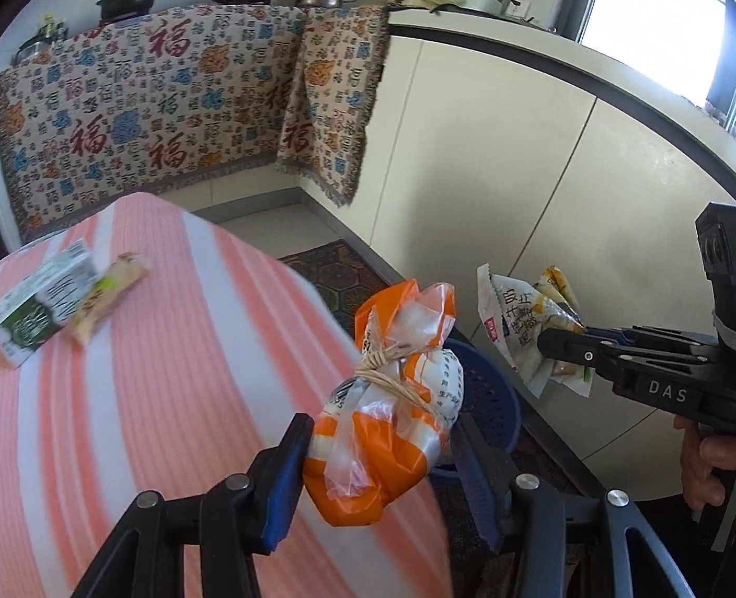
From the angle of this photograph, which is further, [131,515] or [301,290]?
[301,290]

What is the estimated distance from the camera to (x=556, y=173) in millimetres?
459

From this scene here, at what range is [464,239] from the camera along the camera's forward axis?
2.225 ft

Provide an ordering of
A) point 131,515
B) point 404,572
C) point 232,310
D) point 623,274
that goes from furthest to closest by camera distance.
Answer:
point 623,274, point 232,310, point 404,572, point 131,515

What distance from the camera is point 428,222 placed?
74.8 cm

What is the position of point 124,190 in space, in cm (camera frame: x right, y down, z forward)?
(-72.1, -34.4, 71.5)

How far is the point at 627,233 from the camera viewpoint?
1.269 ft

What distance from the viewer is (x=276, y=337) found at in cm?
21.7

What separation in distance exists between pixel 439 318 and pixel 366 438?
0.056 metres

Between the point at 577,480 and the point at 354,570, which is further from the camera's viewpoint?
the point at 577,480

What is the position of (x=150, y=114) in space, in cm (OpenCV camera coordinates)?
(-59.4, -52.6, 62.6)

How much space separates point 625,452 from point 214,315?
75.4cm

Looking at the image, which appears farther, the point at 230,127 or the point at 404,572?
the point at 230,127

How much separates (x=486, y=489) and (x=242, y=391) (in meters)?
0.157

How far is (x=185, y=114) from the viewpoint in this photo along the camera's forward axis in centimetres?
70.0

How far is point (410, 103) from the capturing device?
65.3cm

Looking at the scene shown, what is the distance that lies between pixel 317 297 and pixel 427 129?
564 millimetres

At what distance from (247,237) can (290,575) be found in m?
1.082

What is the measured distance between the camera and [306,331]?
0.227m

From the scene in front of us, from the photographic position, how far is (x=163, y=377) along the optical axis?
17.7 cm

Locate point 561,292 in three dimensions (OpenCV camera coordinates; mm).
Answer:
(136, -8, 199)

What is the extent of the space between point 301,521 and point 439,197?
687mm

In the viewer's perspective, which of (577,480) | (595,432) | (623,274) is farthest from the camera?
(577,480)
